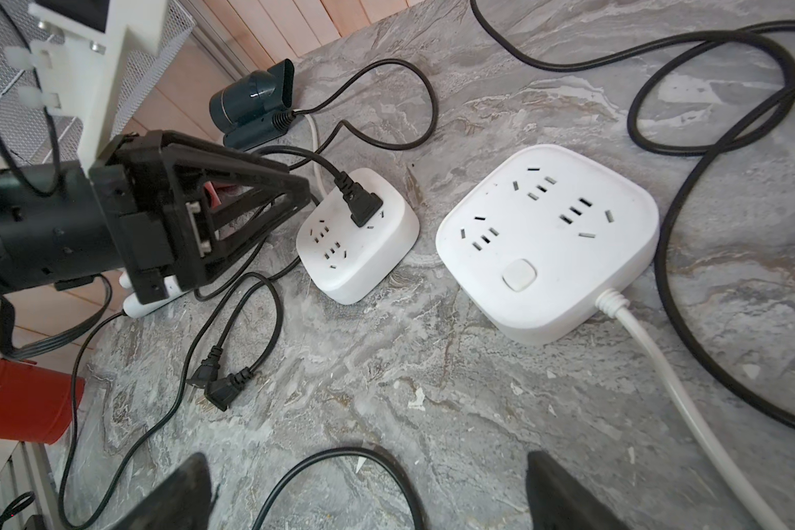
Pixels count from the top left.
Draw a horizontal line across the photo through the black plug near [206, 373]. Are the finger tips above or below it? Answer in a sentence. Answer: In the photo, the finger tips are below the black plug near [206, 373].
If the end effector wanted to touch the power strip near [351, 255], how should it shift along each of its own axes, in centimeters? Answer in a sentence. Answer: In the end effector's own frame, reaching the power strip near [351, 255] takes a move of 1.8 centimeters left, 2.1 centimeters down and 18.9 centimeters forward.
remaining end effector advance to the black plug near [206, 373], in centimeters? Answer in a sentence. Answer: For the fingertips to be even with the black plug near [206, 373], the arm must advance 19.8 centimeters.
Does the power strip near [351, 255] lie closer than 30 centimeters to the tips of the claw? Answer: yes
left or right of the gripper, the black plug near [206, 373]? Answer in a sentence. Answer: The side of the gripper that the black plug near [206, 373] is on is the left.
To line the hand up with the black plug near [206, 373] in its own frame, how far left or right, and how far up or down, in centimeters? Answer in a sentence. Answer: Aligning the claw with the black plug near [206, 373] in the end effector's frame takes 16.1 centimeters left and 14.2 centimeters down.
